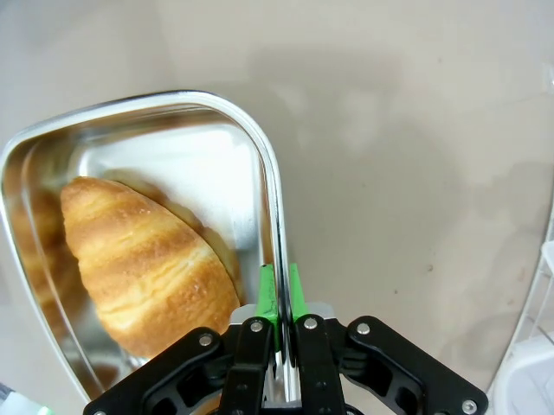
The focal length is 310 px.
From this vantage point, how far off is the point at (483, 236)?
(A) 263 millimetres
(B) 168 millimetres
B
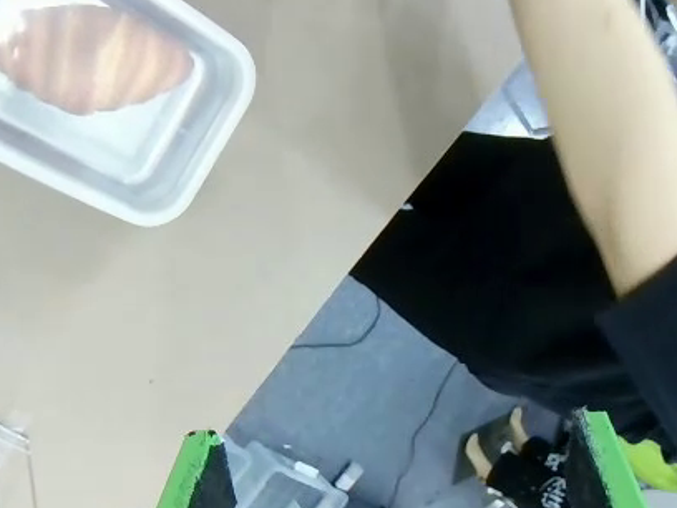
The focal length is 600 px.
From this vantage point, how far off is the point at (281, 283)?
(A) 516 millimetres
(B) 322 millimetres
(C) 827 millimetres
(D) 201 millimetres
A
